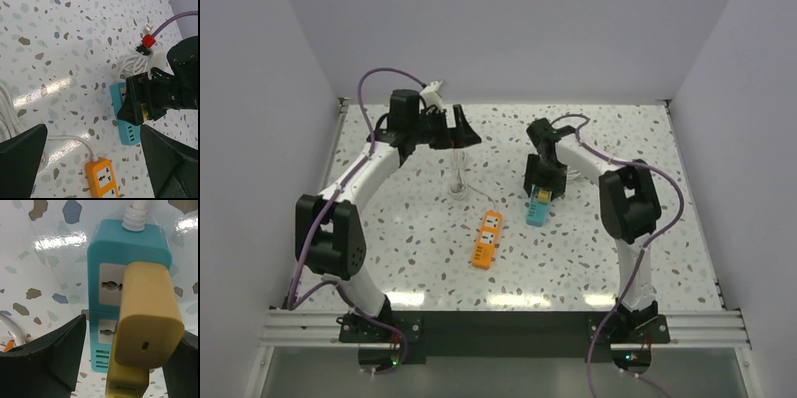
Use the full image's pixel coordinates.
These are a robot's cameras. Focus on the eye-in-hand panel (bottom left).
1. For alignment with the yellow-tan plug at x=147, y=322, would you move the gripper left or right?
right
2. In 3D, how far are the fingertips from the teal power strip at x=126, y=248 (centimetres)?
7.4cm
